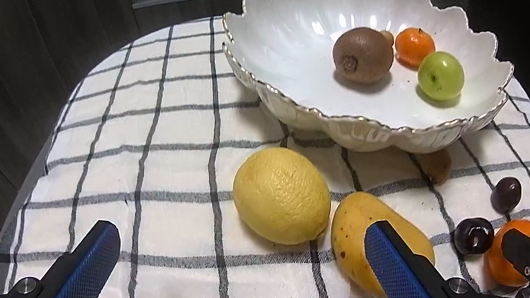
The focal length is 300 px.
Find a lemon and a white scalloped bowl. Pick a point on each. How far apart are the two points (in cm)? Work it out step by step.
Lemon: at (282, 197), depth ~ 15.8 cm
White scalloped bowl: at (276, 46), depth ~ 31.9 cm
Difference in the image plane ~ 13.5 cm
Depth difference = 31.9 - 15.8 = 16.1 cm
Straight-line distance = sqrt(difference in the image plane**2 + depth difference**2) = sqrt(13.5**2 + 16.1**2) = 21.0 cm
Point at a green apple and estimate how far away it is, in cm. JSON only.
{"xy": [440, 72], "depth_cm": 22.2}
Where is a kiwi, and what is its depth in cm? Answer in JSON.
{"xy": [362, 53], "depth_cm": 24.7}
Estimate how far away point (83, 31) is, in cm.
82.9
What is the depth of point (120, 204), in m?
0.216
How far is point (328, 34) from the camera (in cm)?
34.7
